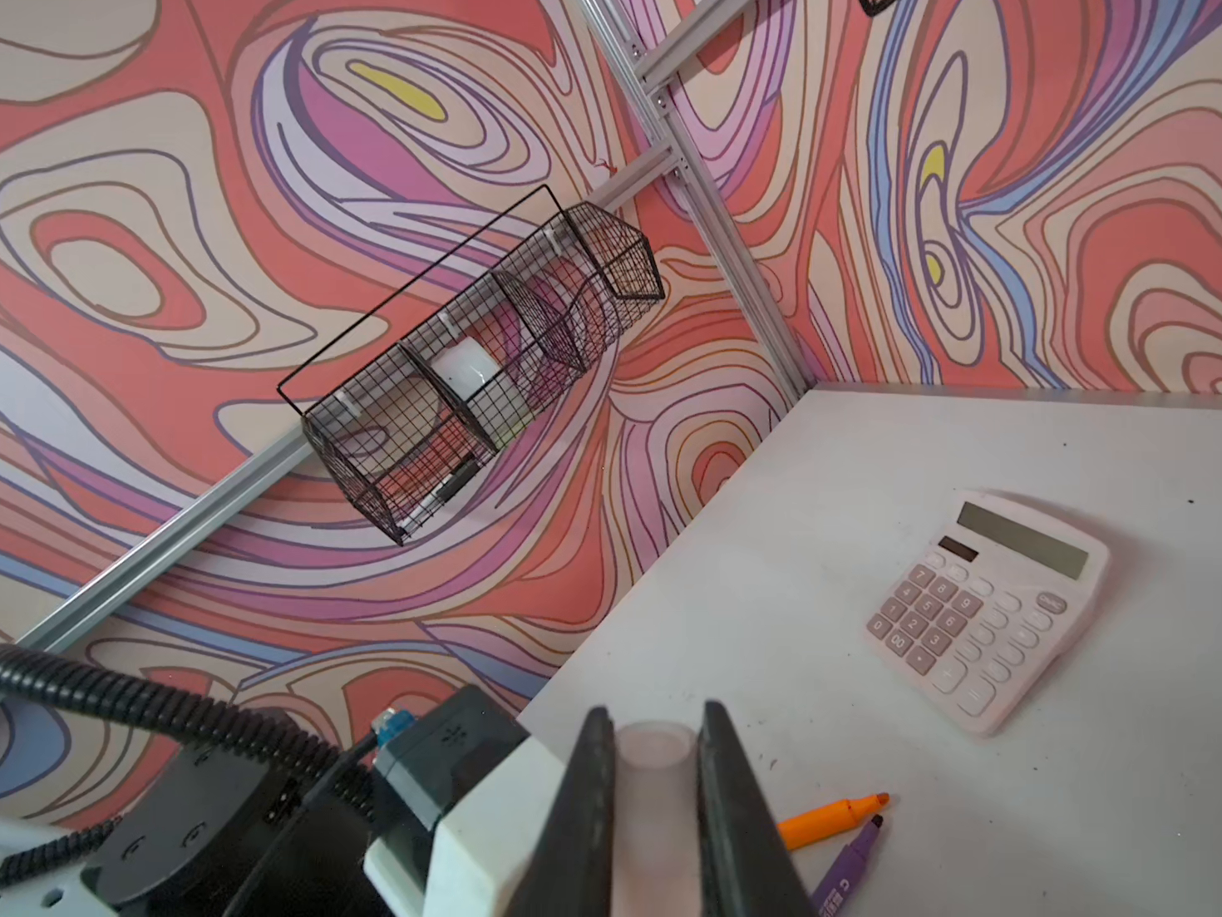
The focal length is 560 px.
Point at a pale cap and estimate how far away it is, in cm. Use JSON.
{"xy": [657, 784], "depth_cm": 7.4}
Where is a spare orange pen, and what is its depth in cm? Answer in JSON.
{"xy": [830, 819], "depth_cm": 36.0}
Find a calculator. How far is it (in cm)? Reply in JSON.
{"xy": [987, 609], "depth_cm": 39.2}
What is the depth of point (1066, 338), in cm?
53.4
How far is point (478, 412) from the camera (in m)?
0.50
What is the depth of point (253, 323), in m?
0.56
